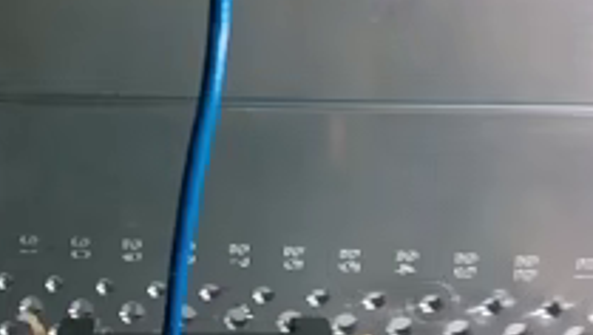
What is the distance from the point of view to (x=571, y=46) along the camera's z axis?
29.8cm

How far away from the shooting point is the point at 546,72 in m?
0.299

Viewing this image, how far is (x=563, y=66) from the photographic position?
29.9cm

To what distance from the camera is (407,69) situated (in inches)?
11.80

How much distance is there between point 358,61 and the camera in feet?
0.982

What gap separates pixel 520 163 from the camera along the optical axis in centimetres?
30.5

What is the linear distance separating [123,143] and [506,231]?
0.138 metres

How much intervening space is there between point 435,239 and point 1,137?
0.161m

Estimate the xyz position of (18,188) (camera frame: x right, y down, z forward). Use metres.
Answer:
(-0.103, 0.007, 0.308)

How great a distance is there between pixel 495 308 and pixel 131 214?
0.135m

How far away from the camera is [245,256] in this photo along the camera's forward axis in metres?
0.312

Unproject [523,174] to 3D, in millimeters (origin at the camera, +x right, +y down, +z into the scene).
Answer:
(76, 3, 305)

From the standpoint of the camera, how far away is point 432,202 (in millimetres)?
308

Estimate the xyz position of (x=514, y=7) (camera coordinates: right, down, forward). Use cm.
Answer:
(6.9, -5.1, 29.6)

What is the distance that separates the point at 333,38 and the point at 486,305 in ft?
0.358

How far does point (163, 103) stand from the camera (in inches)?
11.92

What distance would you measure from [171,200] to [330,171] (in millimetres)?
58

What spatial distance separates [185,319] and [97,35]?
110 mm
